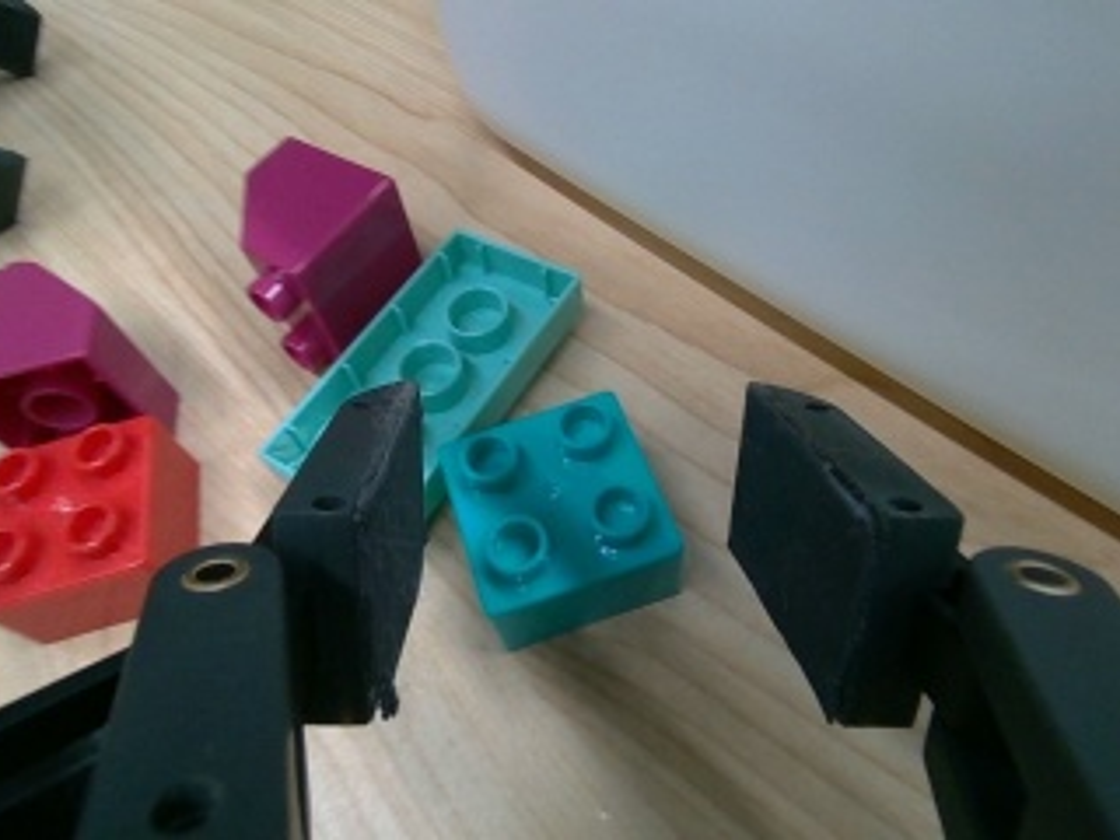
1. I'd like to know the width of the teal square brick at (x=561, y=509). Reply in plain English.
3.2 cm or so.
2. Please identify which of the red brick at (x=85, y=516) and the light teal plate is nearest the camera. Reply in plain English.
The red brick is in front.
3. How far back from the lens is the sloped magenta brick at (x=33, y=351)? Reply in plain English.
13.7 cm, roughly.
